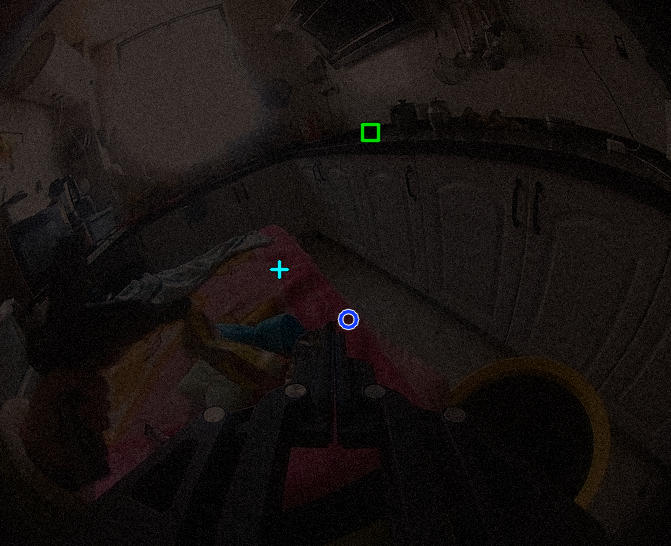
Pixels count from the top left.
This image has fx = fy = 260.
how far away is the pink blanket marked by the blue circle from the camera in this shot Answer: 381 millimeters
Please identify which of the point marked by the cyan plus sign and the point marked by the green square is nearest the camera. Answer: the point marked by the cyan plus sign
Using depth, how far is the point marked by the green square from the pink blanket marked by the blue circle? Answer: 1394 millimeters
